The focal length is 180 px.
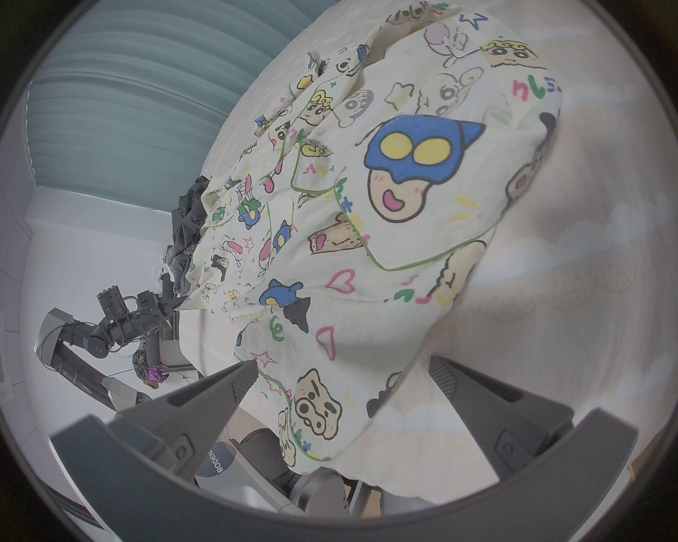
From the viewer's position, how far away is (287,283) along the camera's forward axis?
4.94 inches

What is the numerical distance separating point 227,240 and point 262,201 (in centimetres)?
12.0

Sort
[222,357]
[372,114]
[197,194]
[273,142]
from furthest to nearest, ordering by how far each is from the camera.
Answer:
[197,194]
[222,357]
[273,142]
[372,114]

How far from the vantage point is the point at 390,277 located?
0.087 metres

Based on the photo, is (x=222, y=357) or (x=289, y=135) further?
(x=222, y=357)

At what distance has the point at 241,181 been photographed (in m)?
0.260

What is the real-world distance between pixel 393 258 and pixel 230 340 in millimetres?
264

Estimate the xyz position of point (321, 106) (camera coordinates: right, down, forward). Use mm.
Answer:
(-16, -154, 135)

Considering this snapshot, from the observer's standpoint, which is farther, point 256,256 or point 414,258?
point 256,256

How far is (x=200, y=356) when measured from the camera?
40.0cm

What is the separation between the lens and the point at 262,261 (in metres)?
0.191

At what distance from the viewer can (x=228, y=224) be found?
0.877 feet

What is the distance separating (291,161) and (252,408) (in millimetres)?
304

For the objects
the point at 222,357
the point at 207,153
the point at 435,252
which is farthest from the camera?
the point at 207,153

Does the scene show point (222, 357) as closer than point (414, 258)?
No

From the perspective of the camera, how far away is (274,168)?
19.0cm

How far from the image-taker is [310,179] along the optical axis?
0.135 meters

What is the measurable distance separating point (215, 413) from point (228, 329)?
0.768 ft

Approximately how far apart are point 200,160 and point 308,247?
7.052 feet

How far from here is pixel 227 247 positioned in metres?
0.264

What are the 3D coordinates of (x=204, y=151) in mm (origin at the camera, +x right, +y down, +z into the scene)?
(-1269, -1139, 1292)

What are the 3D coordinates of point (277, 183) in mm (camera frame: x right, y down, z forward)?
(-64, -91, 172)
